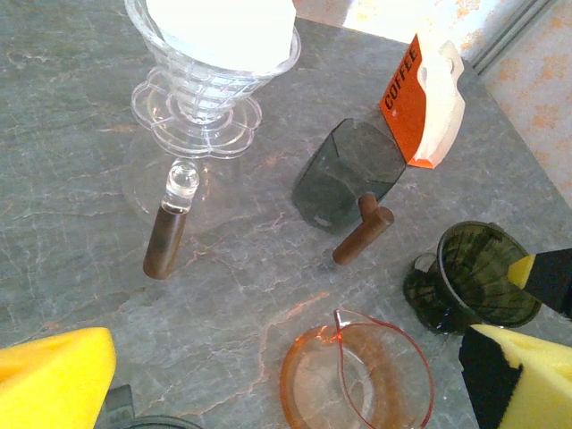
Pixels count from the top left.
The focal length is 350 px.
depth from camera for pixel (547, 364)
Answer: 0.069 meters
Please determine how far apart pixel (547, 364) and pixel (308, 357) are.
Answer: 0.264 meters
depth from camera for pixel (148, 289)
Answer: 0.298 meters
Is pixel (237, 394) less than 0.5 meters away from where the picture was taken?
Answer: Yes
Which would the camera see as farther away: pixel (459, 259) or pixel (170, 287)?
Answer: Pixel (459, 259)
is the camera less than 0.1 meters away from pixel (308, 357)
Answer: No
Depth estimate for pixel (39, 143), please.
Answer: 0.332 meters
